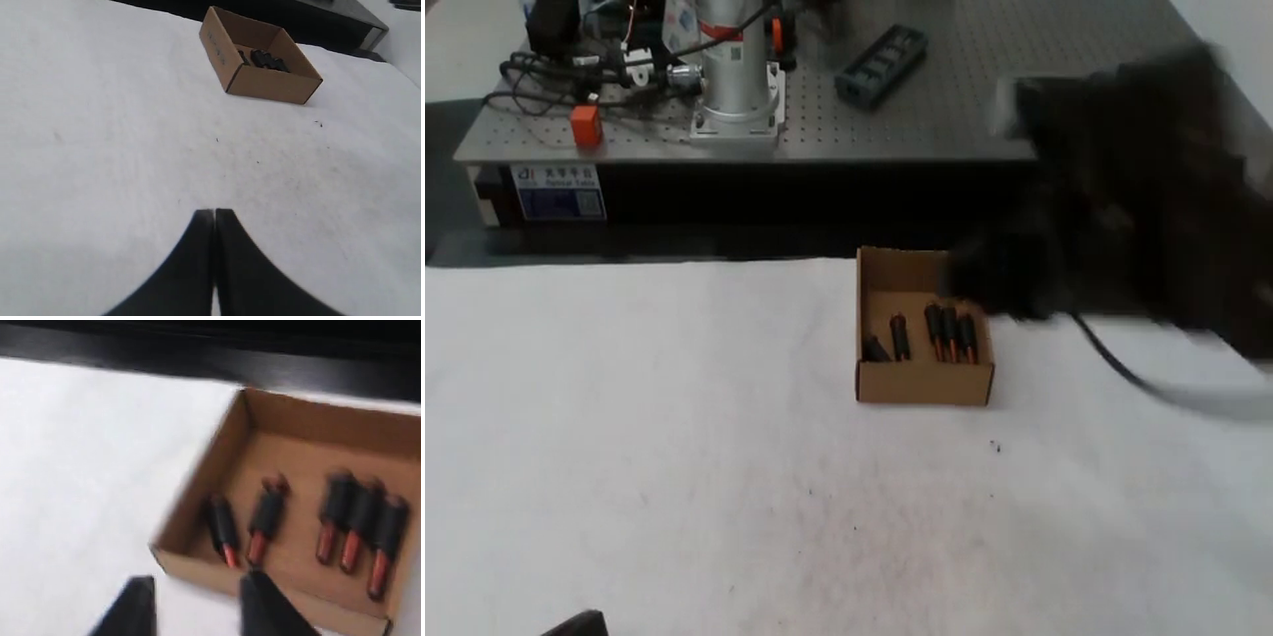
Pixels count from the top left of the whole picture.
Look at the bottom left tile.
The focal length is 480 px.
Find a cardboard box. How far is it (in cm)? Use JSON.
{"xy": [300, 468], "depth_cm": 44.0}
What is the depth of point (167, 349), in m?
0.612
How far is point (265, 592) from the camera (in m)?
0.105
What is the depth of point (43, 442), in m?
0.553
